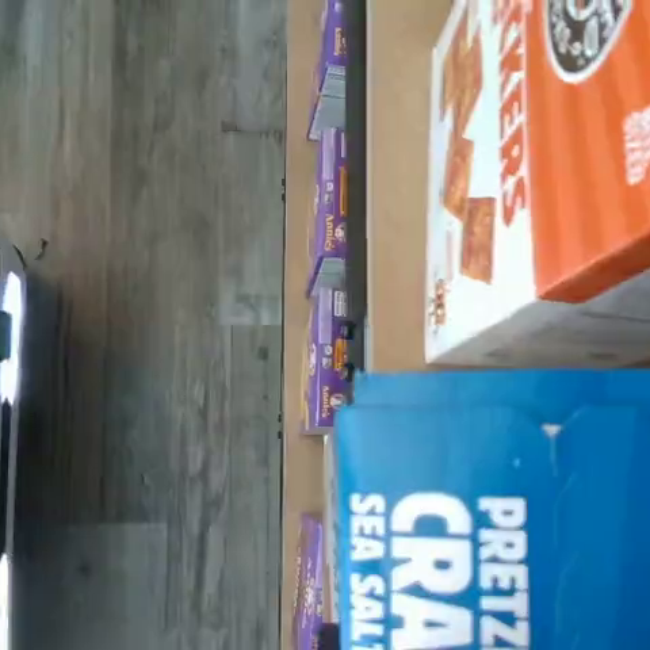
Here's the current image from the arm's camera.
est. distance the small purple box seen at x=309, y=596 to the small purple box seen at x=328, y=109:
53.9cm
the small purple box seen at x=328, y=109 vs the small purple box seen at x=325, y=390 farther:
The small purple box seen at x=328, y=109
